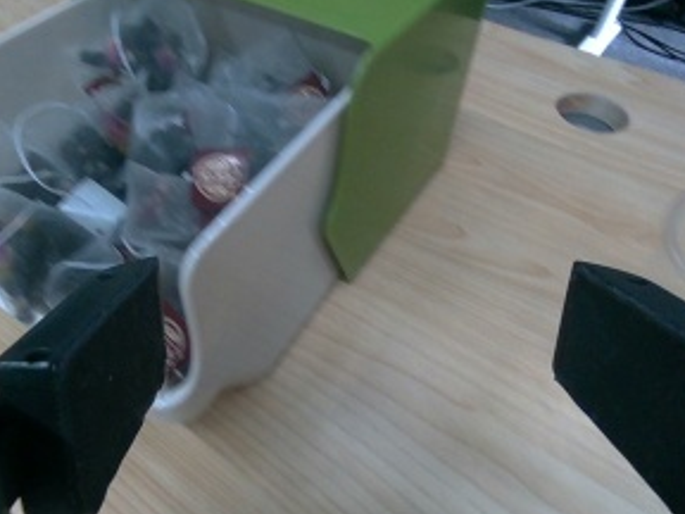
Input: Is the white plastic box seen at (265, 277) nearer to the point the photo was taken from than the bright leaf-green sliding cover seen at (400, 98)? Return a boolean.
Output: True
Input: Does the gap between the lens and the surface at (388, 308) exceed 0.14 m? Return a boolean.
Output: True
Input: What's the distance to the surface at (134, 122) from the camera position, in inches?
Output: 7.5
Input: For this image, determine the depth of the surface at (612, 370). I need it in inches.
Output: 3.3
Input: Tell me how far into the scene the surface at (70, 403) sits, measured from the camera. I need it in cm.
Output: 6.1
